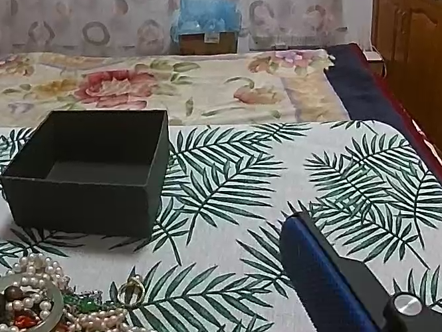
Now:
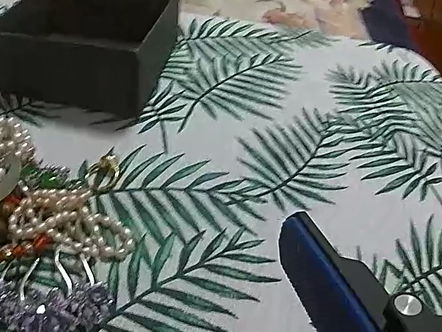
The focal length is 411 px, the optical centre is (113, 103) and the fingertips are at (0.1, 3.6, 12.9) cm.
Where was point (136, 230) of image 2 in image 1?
out of view
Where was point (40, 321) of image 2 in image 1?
out of view
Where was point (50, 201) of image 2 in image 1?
[94, 323]
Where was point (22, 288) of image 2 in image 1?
out of view
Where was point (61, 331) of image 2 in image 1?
out of view
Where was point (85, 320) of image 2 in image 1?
out of view
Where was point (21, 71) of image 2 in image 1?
[41, 210]
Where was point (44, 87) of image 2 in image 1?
[63, 222]
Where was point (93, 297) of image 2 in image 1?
out of view
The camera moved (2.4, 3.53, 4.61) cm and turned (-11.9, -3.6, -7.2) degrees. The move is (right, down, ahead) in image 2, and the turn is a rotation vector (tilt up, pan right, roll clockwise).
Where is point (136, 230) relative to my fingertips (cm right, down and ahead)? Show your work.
In image 1: out of view, so can't triangulate
Depth by eye ≈ 21.8 cm
Right of the camera ≈ 1.3 cm
Down from the camera ≈ 6.9 cm
Offset = (right, down, depth) − fingertips = (1.3, 6.9, 21.8) − (0.1, 3.6, 12.9) = (1.2, 3.3, 8.9) cm
Between the fingers? no
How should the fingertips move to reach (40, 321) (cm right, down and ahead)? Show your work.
In image 1: out of view, so can't triangulate
Depth by eye ≈ 16.6 cm
Right of the camera ≈ -3.3 cm
Down from the camera ≈ 9.9 cm
Offset = (right, down, depth) − fingertips = (-3.3, 9.9, 16.6) − (0.1, 3.6, 12.9) = (-3.4, 6.3, 3.7) cm
Between the fingers? no
